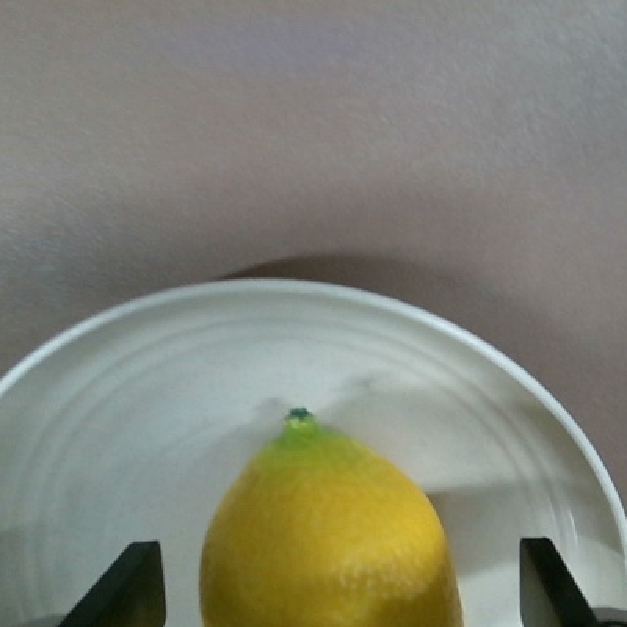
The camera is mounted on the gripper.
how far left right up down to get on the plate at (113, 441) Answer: Shift it 0.068 m to the left and 0.025 m up.
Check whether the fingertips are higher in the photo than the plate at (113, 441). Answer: No.
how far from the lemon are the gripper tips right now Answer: Estimated at 0.039 m.
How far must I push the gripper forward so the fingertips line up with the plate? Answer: Roughly 0.016 m.
